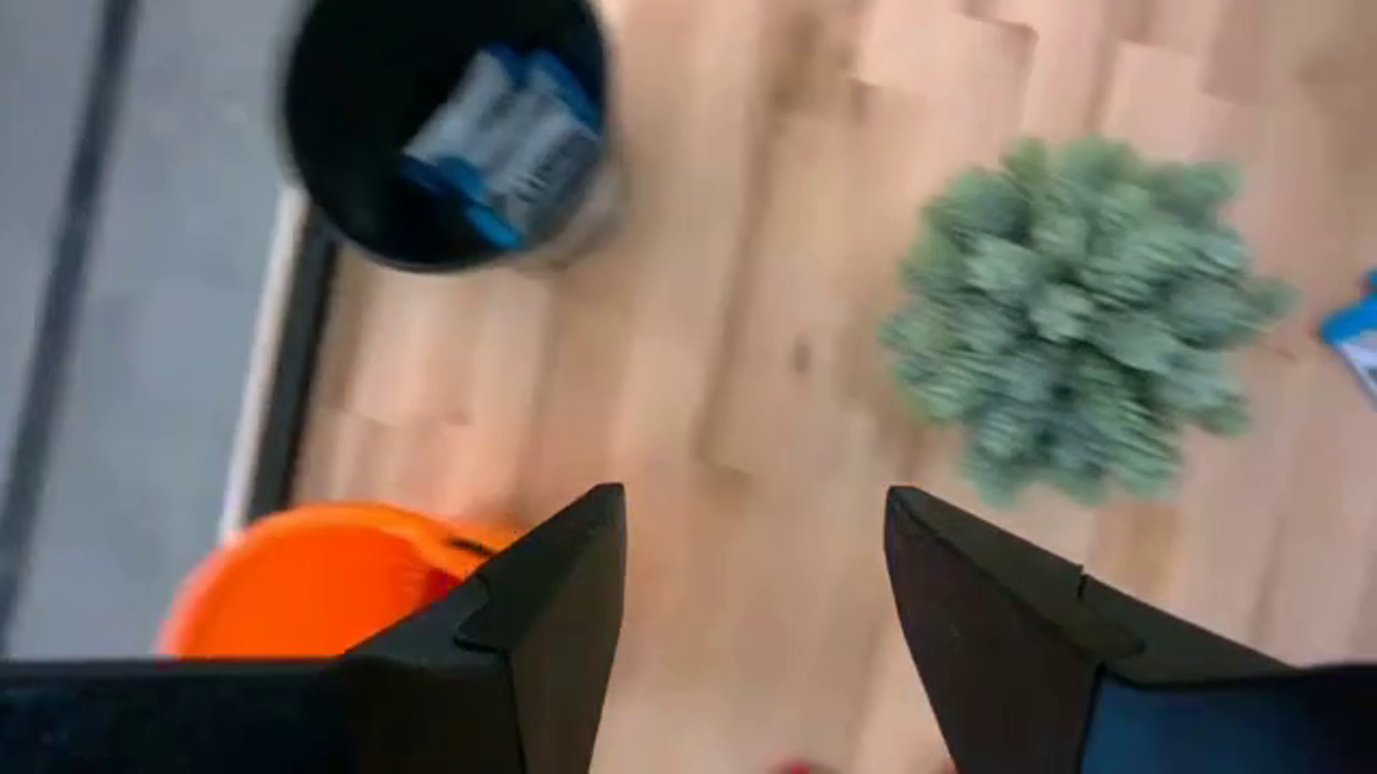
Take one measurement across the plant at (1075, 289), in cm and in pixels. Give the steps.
Physical size ≈ 12.3 cm
Edges: (982, 168), (1181, 428)
Size in the image = sqrt((1181 - 982)^2 + (428 - 168)^2) = 327 px
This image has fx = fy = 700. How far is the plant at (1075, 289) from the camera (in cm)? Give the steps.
Depth = focal length * physical size / size in the image = 700 * 12.3 / 327 = 26.3 cm
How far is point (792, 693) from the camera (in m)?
0.388
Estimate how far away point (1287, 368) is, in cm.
35.7
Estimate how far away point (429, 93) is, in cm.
37.0
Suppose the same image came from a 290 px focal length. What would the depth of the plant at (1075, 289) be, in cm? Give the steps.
Depth = focal length * physical size / size in the image = 290 * 12.3 / 327 = 10.9 cm
